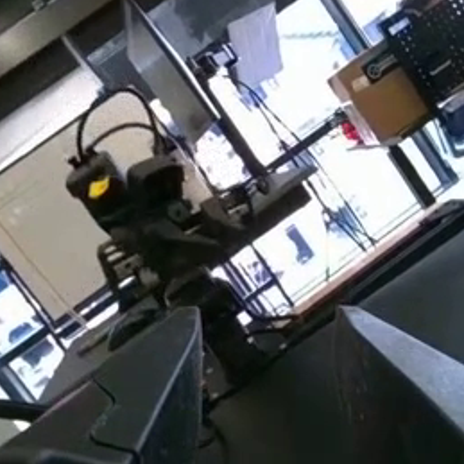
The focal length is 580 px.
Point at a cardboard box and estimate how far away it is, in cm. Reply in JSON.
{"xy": [371, 85], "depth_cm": 238.3}
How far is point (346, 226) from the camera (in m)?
3.74
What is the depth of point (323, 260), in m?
3.73
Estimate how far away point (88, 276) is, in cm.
354.8
